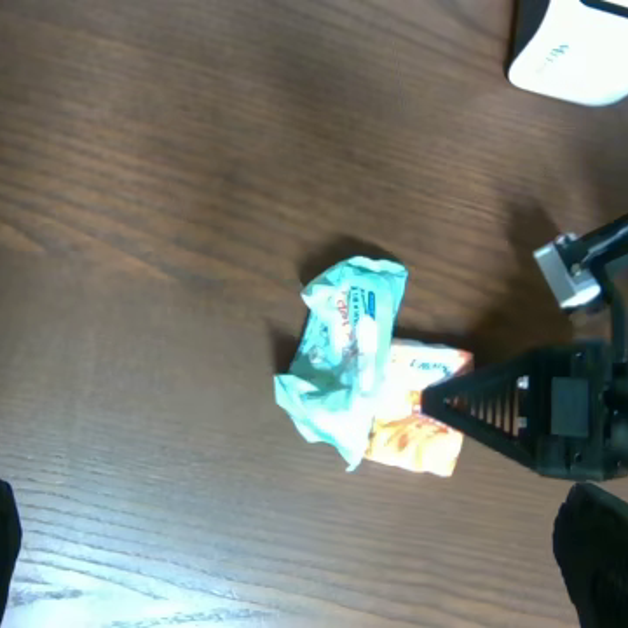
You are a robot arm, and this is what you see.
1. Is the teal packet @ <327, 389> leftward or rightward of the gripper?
right
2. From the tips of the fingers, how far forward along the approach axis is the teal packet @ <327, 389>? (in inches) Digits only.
7.7
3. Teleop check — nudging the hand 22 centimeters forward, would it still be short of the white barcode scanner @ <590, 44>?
Yes
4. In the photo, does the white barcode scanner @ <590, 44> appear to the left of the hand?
No
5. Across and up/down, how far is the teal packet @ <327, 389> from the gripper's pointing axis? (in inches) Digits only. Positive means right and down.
(1.0, 4.1)
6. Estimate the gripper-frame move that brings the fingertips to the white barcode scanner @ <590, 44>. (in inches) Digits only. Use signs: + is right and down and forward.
(7.6, -2.8, 12.7)
